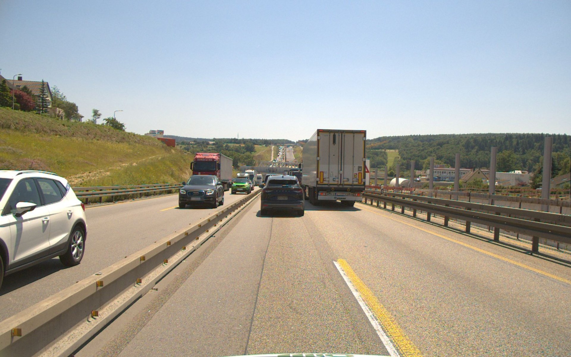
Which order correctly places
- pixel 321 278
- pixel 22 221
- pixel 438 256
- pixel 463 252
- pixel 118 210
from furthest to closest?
pixel 118 210
pixel 463 252
pixel 438 256
pixel 321 278
pixel 22 221

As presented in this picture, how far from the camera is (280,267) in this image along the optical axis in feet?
26.5

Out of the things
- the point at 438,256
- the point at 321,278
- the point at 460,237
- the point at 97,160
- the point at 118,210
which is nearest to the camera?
the point at 321,278

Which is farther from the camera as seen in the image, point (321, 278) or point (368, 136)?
point (368, 136)

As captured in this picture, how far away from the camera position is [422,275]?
7853mm

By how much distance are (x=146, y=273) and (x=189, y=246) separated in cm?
281

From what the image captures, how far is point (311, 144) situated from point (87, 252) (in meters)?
21.6

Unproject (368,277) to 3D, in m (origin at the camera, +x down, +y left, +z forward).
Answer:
(1.51, -1.23, 7.51)

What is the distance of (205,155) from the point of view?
162 ft

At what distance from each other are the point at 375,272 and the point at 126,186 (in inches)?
1028

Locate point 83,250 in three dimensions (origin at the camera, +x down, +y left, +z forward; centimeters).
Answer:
(130, 373, 868)

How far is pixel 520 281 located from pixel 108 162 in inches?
2530

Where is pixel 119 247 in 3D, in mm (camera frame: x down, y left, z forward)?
(1463, 3647, 10295)

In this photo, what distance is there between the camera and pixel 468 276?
767 centimetres

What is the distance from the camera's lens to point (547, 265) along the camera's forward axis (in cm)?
888

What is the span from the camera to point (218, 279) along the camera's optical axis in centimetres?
718

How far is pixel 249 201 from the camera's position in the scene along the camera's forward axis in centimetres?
2878

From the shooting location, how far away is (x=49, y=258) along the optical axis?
718 centimetres

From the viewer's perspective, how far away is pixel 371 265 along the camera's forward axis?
8571 millimetres

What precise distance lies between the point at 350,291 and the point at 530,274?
356cm

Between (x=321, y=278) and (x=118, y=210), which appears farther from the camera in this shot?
(x=118, y=210)

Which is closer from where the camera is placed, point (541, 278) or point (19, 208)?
point (19, 208)

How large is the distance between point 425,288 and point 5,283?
218 inches
